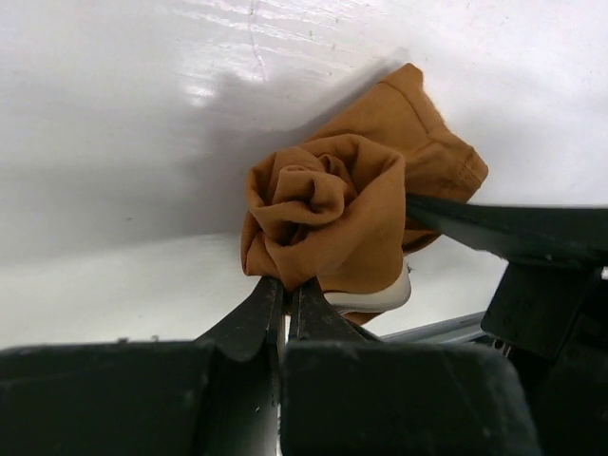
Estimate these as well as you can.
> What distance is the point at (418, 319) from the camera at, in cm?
Depth: 30.3 cm.
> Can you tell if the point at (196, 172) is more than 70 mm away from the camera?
yes
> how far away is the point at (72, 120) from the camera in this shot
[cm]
I'd estimate 10.8 cm.
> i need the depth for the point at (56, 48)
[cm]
It's about 9.6 cm away.
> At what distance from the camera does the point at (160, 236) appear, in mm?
Approximately 145 mm.
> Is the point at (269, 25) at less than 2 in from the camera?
no
